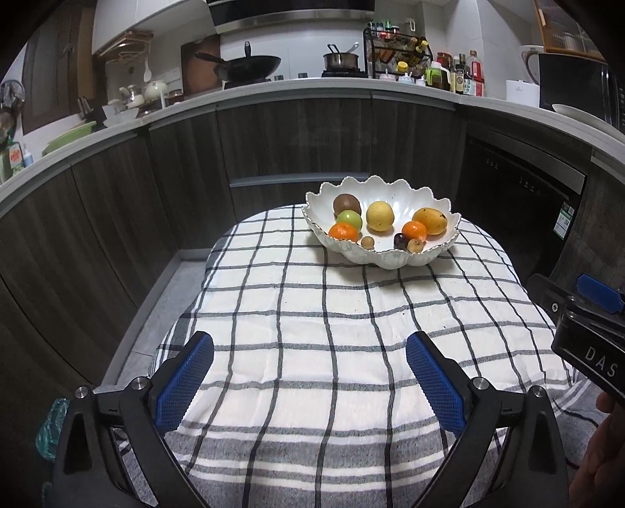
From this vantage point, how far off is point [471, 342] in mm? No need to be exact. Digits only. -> 244
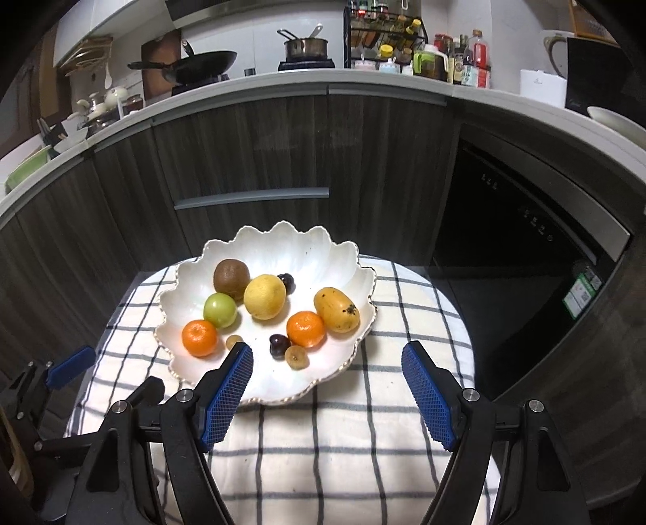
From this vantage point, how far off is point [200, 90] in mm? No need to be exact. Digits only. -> 497
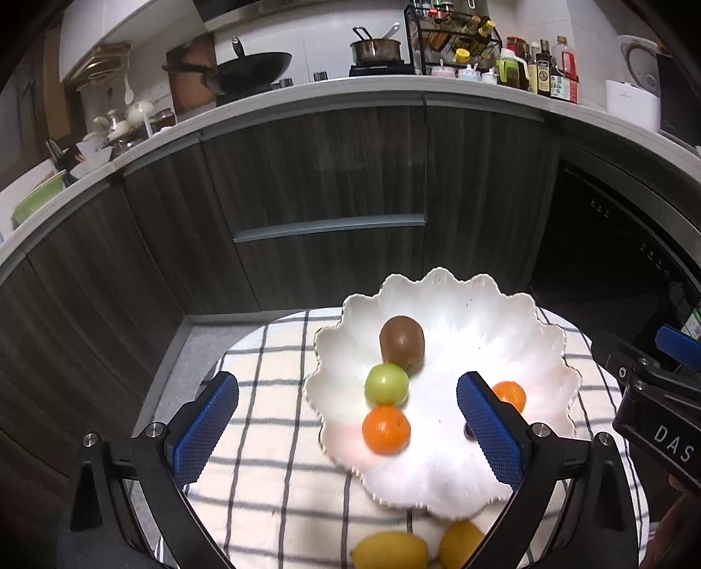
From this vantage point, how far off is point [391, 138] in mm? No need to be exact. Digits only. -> 574
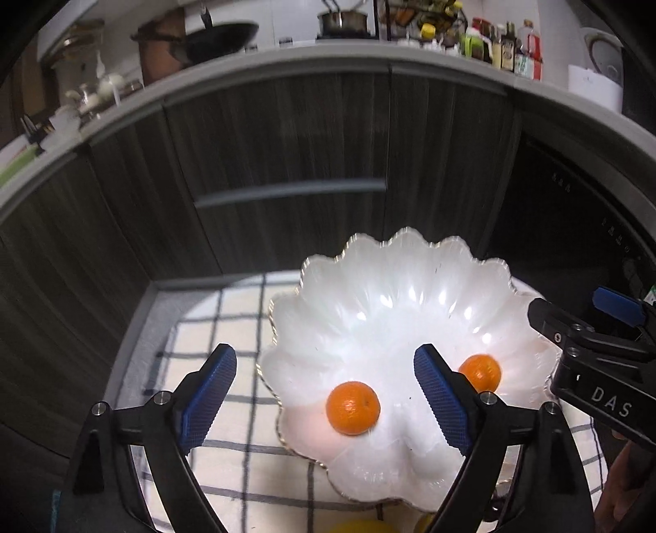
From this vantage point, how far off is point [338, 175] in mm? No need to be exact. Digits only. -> 653
